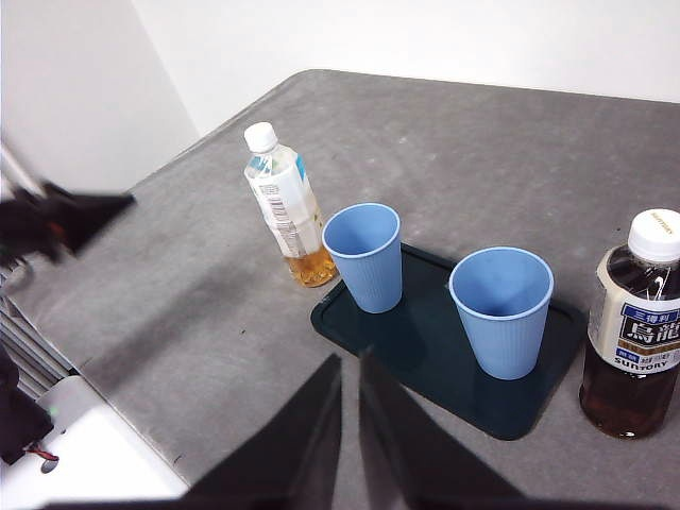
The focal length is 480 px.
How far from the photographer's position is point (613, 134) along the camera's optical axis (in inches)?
26.65

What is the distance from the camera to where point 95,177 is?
1.359 m

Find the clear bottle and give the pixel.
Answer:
(285,207)

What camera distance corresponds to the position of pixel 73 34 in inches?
47.12

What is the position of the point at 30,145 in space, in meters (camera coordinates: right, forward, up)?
(-0.805, 1.217, 0.275)

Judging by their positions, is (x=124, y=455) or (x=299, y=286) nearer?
(x=124, y=455)

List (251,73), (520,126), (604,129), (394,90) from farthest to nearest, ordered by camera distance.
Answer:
(251,73) > (394,90) > (520,126) > (604,129)

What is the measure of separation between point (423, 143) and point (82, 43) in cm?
97.6

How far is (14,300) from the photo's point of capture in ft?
2.472

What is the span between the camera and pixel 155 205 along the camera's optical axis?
85.3 cm

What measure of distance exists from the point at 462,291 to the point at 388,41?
0.676 meters

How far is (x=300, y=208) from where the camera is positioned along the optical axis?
522mm

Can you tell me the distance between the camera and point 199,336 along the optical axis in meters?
0.600

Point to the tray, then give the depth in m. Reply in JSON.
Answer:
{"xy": [425, 351], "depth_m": 0.499}

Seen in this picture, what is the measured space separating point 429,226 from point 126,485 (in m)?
0.453

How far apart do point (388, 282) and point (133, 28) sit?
1176 mm

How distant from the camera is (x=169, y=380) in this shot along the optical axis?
0.560 metres

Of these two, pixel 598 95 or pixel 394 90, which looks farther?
pixel 394 90

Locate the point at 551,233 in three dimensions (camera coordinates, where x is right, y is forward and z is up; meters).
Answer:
(0.244, 0.576, 0.024)
